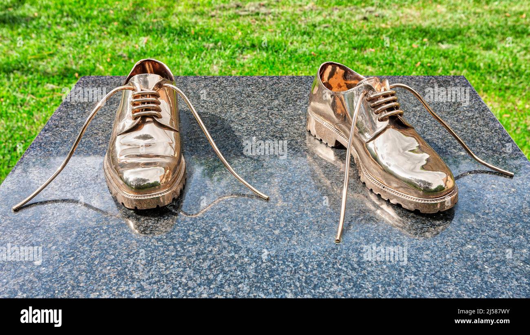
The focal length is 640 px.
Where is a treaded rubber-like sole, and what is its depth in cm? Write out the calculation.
Position in the image: (370, 180)
Edge pixels: (307, 124), (440, 211)
Apparent span = sqrt((440 - 307)^2 + (211 - 124)^2) = 159 px
Real span ≈ 23.8 cm
Distance from the camera = focal length * real span / apparent span = 640 * 23.8 / 159 = 95.8 cm
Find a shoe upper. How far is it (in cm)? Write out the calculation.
Position in the image: (378, 134)
Edge pixels: (318, 72), (442, 195)
Apparent span = sqrt((442 - 318)^2 + (195 - 72)^2) = 175 px
Real span ≈ 26.2 cm
Distance from the camera = focal length * real span / apparent span = 640 * 26.2 / 175 = 95.8 cm
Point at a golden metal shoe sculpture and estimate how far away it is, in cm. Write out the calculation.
Position in the image: (146, 142)
Edge pixels: (129, 207), (163, 63)
Apparent span = sqrt((163 - 129)^2 + (207 - 63)^2) = 148 px
Real span ≈ 22.0 cm
Distance from the camera = focal length * real span / apparent span = 640 * 22.0 / 148 = 95.1 cm
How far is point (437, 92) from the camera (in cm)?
130.2
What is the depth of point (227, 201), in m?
0.971
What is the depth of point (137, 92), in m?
0.989
